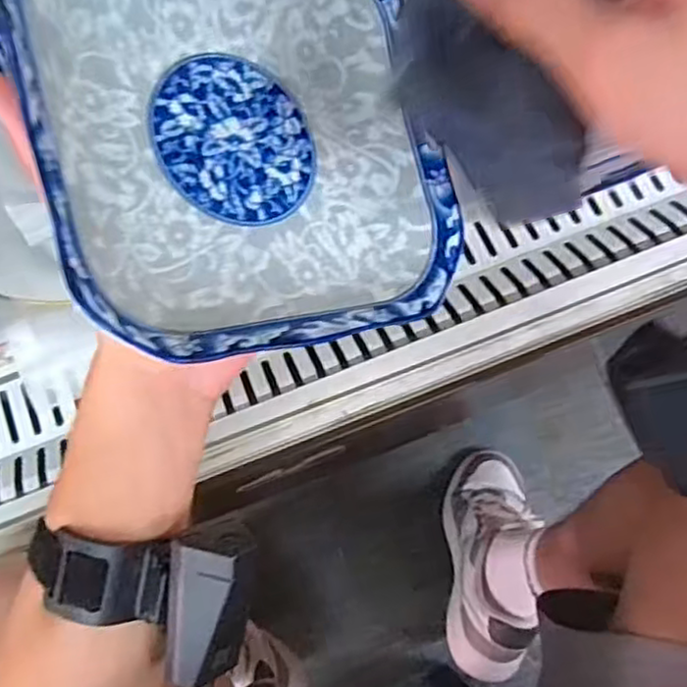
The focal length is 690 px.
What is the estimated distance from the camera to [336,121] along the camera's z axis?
0.32 m

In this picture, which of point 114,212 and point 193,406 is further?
point 193,406

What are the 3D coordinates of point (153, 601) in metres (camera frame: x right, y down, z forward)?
(-0.082, 0.110, 0.283)

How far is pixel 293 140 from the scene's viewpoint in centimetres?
30.2

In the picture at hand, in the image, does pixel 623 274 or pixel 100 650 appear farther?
pixel 623 274

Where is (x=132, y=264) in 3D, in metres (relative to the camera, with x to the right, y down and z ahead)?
(-0.077, -0.029, 0.246)

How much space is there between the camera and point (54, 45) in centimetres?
24.6

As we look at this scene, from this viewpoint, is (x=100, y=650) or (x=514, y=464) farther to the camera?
(x=514, y=464)

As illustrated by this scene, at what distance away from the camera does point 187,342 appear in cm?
23.5

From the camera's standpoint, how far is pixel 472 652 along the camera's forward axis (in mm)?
765

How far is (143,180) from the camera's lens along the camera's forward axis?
259mm

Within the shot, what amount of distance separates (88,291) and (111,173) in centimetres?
5.6

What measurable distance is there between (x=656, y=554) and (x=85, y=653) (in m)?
0.33

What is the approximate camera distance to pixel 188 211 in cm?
26.8

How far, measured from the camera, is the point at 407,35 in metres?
0.24

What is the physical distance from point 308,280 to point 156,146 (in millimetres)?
80

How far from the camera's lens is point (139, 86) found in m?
0.27

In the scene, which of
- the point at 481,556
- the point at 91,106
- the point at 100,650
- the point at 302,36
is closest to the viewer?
the point at 91,106

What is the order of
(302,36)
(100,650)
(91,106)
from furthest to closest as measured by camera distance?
(302,36) → (100,650) → (91,106)

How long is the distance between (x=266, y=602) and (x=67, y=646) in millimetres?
561

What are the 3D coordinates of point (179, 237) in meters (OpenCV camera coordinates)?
(-0.064, -0.041, 0.263)

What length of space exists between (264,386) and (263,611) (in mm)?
463

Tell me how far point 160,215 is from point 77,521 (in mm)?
132
